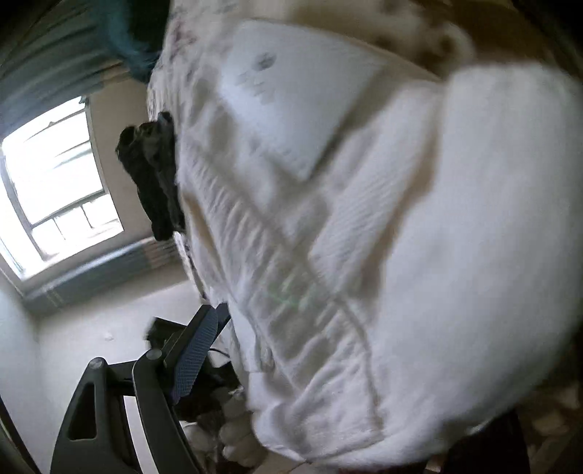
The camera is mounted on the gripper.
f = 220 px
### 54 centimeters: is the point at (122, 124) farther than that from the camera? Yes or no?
Yes.

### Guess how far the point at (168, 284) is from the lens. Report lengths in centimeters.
About 234.2 centimeters.

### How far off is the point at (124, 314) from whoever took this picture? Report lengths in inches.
About 78.2 inches.

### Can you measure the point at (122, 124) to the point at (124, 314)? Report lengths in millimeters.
About 2038 millimeters.

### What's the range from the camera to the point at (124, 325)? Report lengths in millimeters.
About 1901 millimeters.

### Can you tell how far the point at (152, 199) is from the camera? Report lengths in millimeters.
About 532 millimeters.

